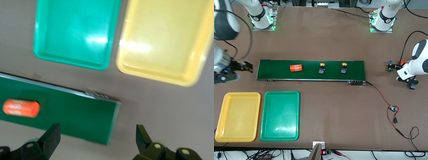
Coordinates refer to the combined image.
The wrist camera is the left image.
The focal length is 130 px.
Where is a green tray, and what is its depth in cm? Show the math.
Position in the image: (76, 31)
Opposite edges: (35, 28), (113, 35)
Apparent size = √((113 − 35)² + (35 − 28)²) = 78 px
Real size ≈ 25.4 cm
Depth = focal length × real size ÷ apparent size = 130 × 25.4 ÷ 78 = 42.3 cm
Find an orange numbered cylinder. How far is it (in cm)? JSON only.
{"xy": [21, 108], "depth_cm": 36.5}
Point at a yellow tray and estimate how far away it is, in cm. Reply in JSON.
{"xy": [167, 36], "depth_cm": 41.6}
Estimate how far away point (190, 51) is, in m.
0.421
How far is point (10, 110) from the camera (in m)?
0.359
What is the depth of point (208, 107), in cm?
45.0
